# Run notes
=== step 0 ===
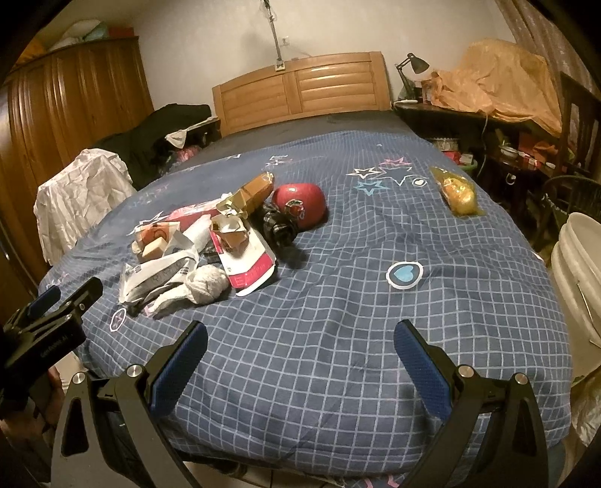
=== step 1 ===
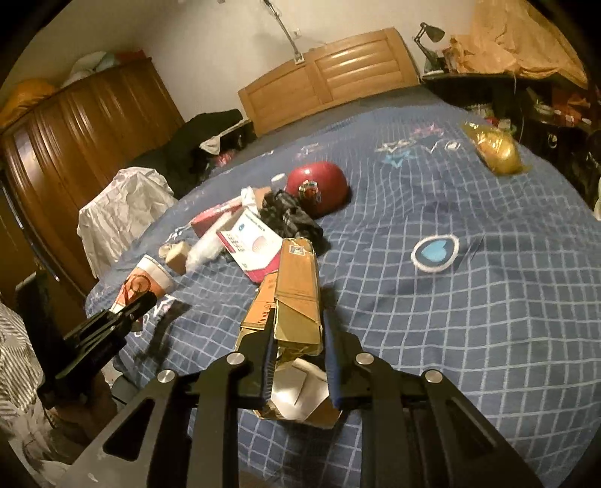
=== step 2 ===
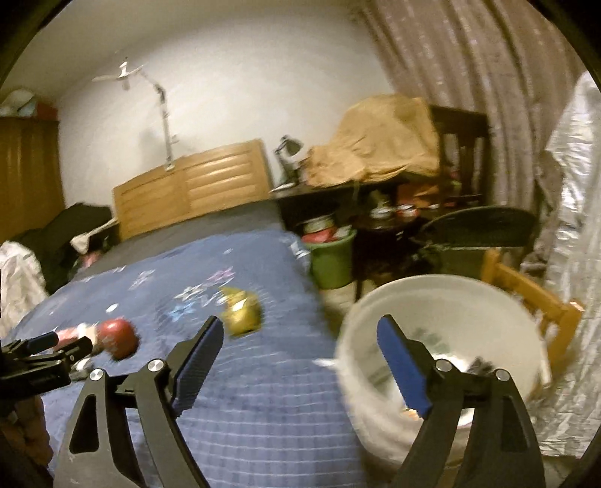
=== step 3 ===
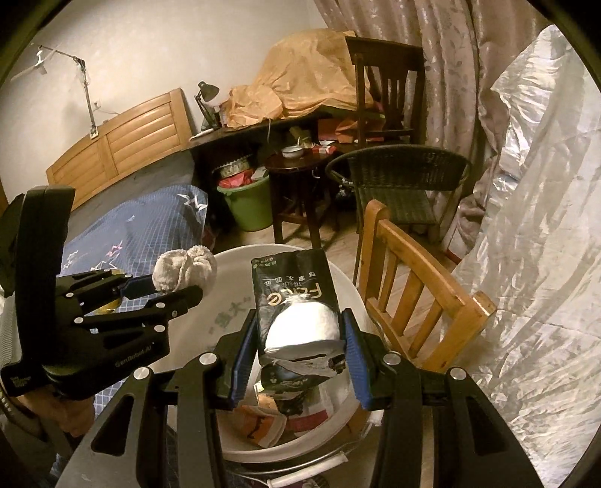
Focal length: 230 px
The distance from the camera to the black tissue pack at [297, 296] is 0.115 meters.
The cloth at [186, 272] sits 0.181 meters from the camera.
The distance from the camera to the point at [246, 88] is 1.266 meters.
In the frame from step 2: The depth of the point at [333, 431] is 0.156 meters.
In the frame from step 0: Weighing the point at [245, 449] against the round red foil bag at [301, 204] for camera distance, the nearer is the point at [245, 449].
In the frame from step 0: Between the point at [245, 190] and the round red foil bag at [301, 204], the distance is 0.079 meters.
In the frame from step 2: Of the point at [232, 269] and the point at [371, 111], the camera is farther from the point at [371, 111].
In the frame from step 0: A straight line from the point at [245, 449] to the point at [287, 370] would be 0.079 meters long.
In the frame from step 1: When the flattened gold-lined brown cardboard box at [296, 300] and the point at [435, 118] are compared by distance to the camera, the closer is the flattened gold-lined brown cardboard box at [296, 300].
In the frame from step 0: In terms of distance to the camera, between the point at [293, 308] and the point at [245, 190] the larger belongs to the point at [245, 190].
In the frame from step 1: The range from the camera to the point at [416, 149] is 0.311 meters.
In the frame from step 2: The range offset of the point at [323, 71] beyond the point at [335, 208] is 0.239 meters.
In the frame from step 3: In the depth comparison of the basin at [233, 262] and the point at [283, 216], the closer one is the basin at [233, 262].
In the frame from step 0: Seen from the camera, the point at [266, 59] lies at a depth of 1.426 meters.
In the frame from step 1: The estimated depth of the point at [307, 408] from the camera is 0.100 meters.
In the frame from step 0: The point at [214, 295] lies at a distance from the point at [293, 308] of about 0.092 meters.
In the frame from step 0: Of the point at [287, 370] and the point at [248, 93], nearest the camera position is the point at [287, 370].
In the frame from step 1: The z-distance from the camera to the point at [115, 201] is 1.156 meters.
